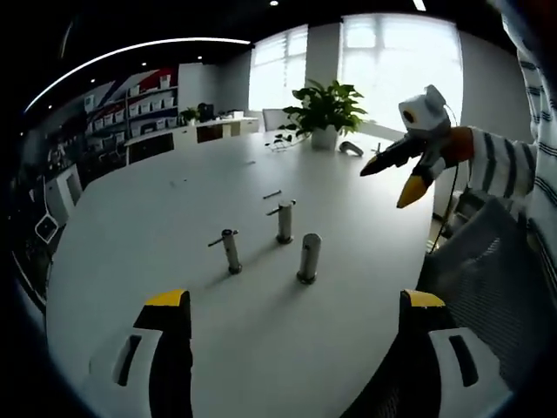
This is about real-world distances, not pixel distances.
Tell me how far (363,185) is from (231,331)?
47.7cm

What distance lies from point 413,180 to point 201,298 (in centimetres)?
30.1

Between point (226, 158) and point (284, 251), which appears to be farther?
point (226, 158)

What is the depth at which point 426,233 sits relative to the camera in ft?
1.04

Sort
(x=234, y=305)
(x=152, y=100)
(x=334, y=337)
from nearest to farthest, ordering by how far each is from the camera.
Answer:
(x=334, y=337), (x=234, y=305), (x=152, y=100)

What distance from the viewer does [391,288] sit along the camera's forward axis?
0.690 feet

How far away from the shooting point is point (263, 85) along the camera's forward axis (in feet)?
10.79

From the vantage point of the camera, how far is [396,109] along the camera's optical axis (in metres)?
1.82

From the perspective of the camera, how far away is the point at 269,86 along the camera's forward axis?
3.19m

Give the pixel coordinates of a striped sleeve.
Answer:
(509, 166)

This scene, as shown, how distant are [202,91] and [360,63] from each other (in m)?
4.35

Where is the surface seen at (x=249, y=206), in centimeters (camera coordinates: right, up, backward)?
(-8.6, 1.3, -37.0)

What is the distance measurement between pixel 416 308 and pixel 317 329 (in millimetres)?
126

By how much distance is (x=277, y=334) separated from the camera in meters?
0.16

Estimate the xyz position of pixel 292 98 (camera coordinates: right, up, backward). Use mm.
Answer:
(20, 2115, -2953)

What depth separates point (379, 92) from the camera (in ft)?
6.12

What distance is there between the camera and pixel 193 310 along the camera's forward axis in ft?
0.56

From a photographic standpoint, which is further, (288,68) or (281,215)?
(288,68)
